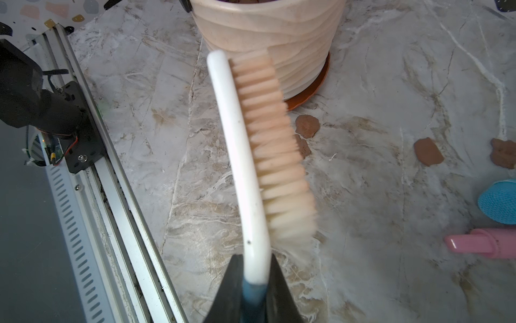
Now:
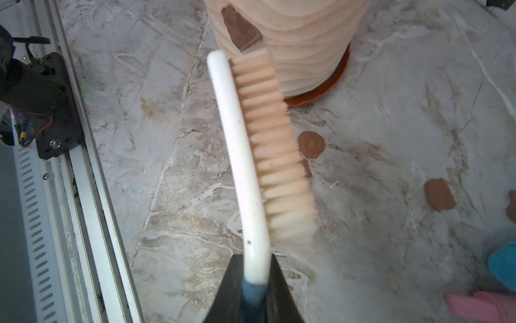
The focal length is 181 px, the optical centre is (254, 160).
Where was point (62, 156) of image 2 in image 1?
[89, 168]
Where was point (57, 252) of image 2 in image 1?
[95, 251]
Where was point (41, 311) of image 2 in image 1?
[87, 303]
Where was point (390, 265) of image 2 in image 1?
[392, 220]
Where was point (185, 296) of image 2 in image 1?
[212, 273]
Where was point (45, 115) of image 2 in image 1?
[71, 135]
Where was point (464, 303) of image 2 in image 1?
[459, 239]
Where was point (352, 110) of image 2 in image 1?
[340, 91]
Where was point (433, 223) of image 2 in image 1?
[425, 177]
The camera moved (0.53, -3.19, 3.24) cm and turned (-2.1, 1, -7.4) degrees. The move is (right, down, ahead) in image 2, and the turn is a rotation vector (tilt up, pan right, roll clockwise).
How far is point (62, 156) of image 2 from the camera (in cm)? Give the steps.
Match in image 1: (89, 168)
Lens distortion: small
Corrected for the turn = (89, 168) rotated by (2.1, -1, 7.4) degrees = (84, 140)
Parallax in x = 84 - 62 = 22 px
Pixels from centre = 84 - 254 = -170 px
Depth = (focal length * move right - pixels from centre * move ahead) / parallax = (181 * 0.53 - (-170) * 3.24) / 22 = (95.93 - (-550.8)) / 22 = 646.73 / 22 = 29.4 cm
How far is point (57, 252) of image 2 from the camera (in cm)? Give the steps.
Match in image 1: (95, 251)
Lens distortion: small, but non-square pixels can throw off triangulation
Estimated depth ≈ 26.2 cm
